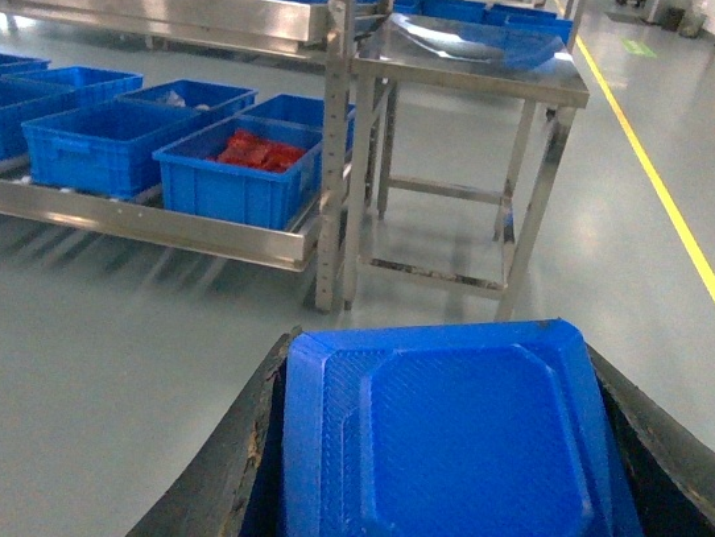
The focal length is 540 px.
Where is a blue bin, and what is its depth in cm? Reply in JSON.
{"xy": [445, 432], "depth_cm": 7.0}
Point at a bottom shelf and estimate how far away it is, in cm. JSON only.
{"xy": [141, 221], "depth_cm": 139.5}
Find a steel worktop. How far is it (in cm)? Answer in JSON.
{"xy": [471, 56], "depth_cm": 136.9}
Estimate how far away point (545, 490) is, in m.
0.068
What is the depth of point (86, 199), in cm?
139.6
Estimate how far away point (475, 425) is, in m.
0.070
